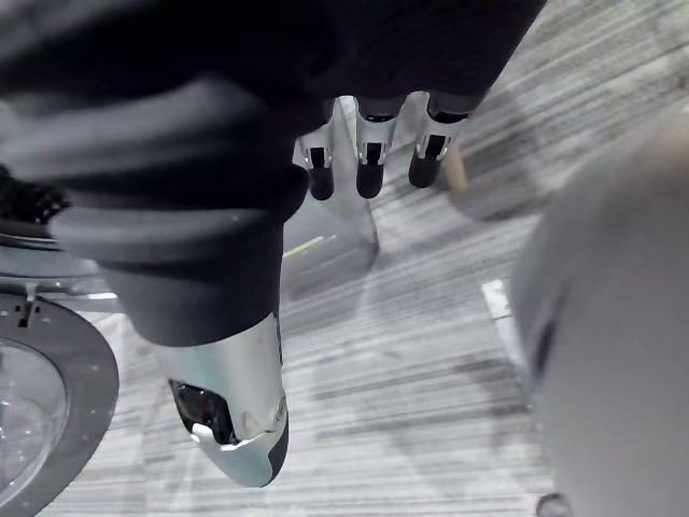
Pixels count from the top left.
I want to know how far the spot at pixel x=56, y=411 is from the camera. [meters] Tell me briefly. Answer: Measured from the camera, the spot at pixel x=56, y=411 is 0.538 metres away.
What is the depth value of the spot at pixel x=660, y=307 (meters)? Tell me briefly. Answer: From the lens, the spot at pixel x=660, y=307 is about 0.125 metres away.
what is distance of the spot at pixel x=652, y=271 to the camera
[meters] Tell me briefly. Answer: The depth of the spot at pixel x=652, y=271 is 0.132 metres.
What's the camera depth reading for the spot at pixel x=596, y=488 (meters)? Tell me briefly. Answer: Looking through the camera, the spot at pixel x=596, y=488 is about 0.138 metres away.
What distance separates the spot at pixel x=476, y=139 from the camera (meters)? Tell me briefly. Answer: The spot at pixel x=476, y=139 sits 0.617 metres from the camera.
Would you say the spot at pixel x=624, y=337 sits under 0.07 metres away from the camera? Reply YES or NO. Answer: NO.
